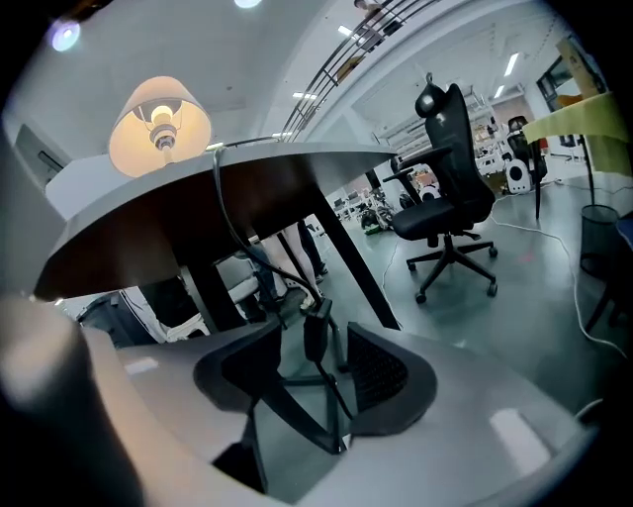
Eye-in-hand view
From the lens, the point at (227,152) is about 0.3 feet away.
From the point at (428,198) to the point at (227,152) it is 8.3 feet.
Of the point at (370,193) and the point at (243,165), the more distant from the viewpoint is the point at (370,193).
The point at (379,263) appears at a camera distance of 4.5 feet.
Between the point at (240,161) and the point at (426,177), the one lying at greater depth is the point at (426,177).
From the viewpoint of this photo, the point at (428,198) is 5.9 feet away.
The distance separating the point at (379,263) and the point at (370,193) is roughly 20.7 feet.
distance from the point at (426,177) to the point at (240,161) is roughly 11.5 feet
